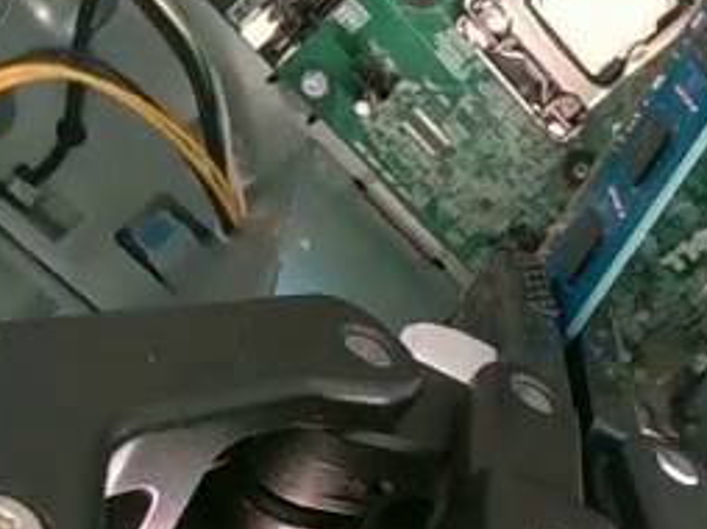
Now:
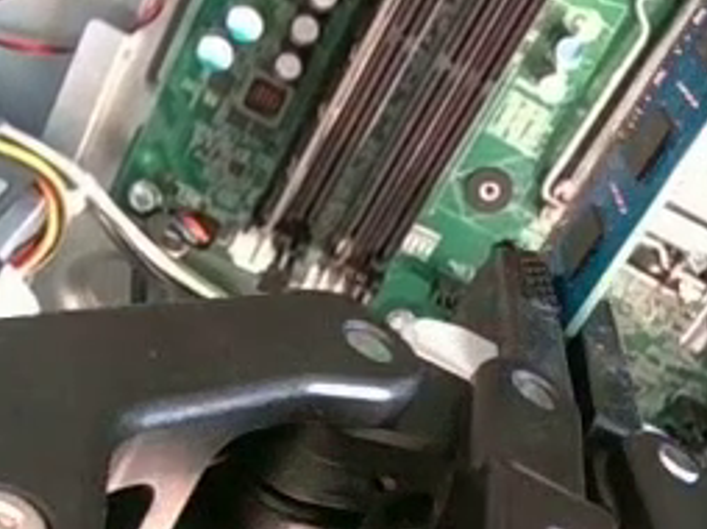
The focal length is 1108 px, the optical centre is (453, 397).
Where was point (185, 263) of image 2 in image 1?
out of view
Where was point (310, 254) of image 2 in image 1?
out of view
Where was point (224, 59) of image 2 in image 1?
out of view
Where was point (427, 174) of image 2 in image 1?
out of view
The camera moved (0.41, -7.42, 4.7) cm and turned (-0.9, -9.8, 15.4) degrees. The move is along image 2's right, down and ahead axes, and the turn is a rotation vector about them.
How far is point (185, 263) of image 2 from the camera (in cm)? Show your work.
Match in image 1: out of view, so can't triangulate
Estimated depth ≈ 28.3 cm
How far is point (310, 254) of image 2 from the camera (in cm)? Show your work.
Match in image 1: out of view, so can't triangulate
Estimated depth ≈ 26.9 cm
